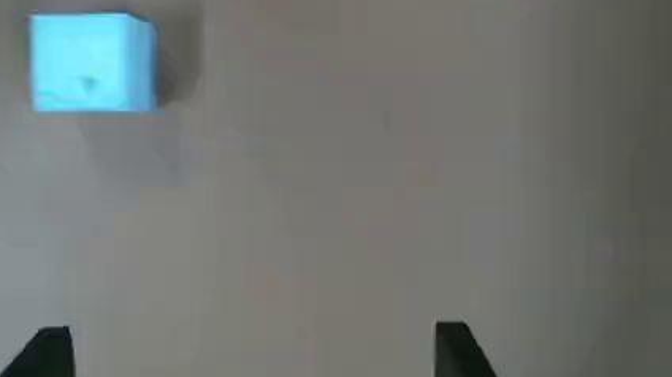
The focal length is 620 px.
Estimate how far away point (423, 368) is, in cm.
42.5
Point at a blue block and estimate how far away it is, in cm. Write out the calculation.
Location: (92, 59)
Edges: (30, 62), (154, 62)
Span in pixels = 154 − 30 = 124 px
True span ≈ 7.9 cm
Depth = focal length × true span ÷ span in pixels = 620 × 7.9 ÷ 124 = 39.5 cm
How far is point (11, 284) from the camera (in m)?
0.442
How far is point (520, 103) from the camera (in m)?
0.421
